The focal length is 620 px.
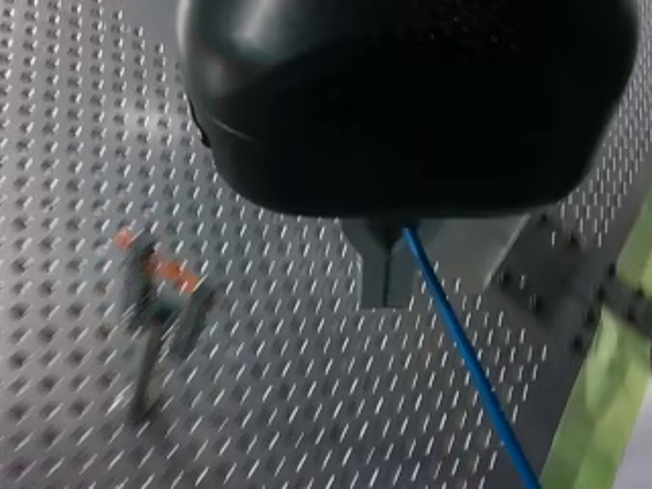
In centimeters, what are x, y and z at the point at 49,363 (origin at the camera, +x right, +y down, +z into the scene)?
(-14.6, 6.3, 33.1)

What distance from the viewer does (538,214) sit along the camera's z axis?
0.507 m

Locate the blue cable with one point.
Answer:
[471,367]

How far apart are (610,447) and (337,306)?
0.707 feet

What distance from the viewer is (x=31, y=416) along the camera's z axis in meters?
0.315

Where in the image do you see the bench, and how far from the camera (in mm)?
[5,123], 393 mm

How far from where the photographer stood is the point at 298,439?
0.354m

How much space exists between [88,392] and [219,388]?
0.069 meters

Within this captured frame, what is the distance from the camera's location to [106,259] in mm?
369

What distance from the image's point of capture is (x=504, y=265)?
46.8 centimetres

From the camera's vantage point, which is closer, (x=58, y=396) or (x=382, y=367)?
(x=58, y=396)

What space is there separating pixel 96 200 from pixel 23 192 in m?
0.040

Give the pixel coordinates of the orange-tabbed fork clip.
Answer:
(157, 278)

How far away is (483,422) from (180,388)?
196 mm

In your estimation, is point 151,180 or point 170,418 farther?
point 151,180

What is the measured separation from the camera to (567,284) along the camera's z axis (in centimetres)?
48.6

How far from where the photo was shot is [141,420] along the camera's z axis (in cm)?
33.1

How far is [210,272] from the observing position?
38.7 cm

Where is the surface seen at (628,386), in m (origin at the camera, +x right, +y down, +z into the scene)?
(0.223, 0.104, 0.450)

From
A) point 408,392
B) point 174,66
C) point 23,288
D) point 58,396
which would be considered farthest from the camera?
point 174,66
